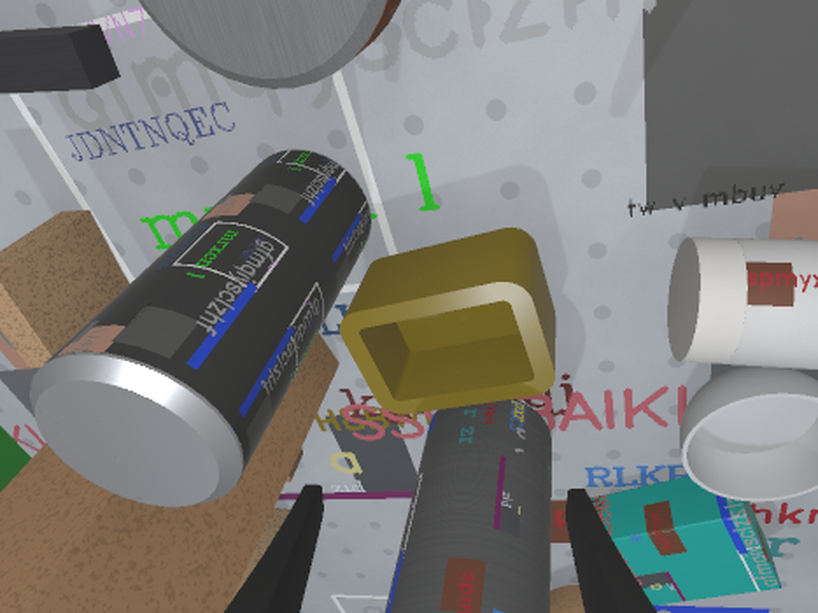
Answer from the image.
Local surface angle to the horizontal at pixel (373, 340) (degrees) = 89
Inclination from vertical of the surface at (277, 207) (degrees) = 0
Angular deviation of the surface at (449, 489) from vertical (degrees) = 0
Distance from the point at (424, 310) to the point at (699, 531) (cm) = 18.8
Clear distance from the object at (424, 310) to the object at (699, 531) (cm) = 11.9
